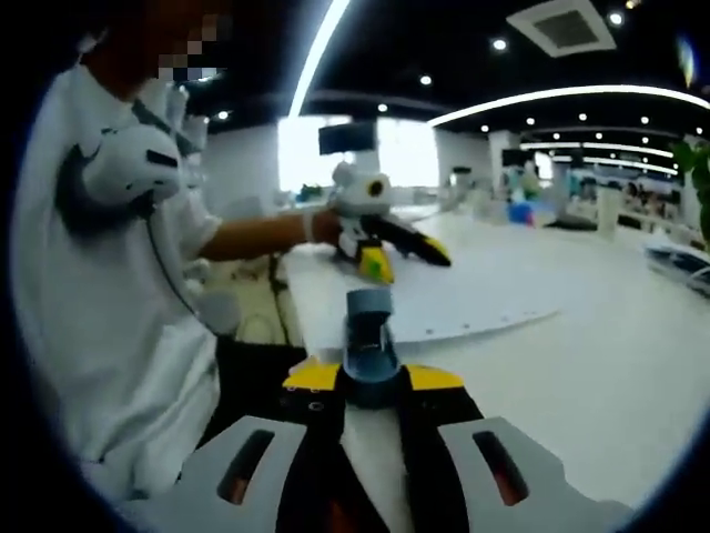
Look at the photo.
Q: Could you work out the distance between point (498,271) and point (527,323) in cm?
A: Close to 12 centimeters.
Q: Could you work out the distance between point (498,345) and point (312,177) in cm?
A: Close to 458 centimeters.
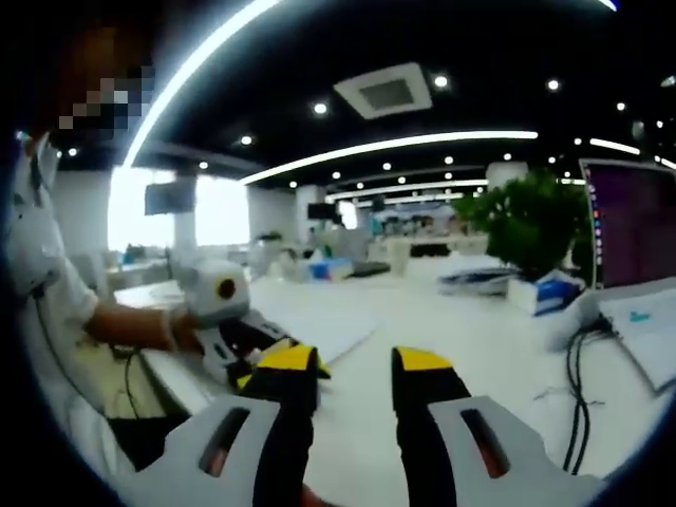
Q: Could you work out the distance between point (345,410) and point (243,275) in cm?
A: Close to 18 centimeters.
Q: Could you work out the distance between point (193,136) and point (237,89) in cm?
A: Close to 159 centimeters.
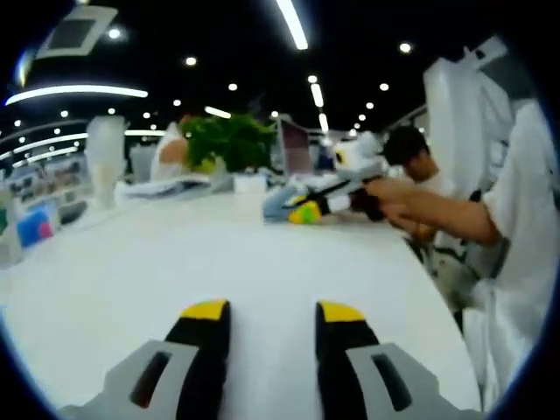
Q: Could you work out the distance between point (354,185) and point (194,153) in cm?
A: Close to 50 centimeters.
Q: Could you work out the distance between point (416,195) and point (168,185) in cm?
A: Close to 65 centimeters.
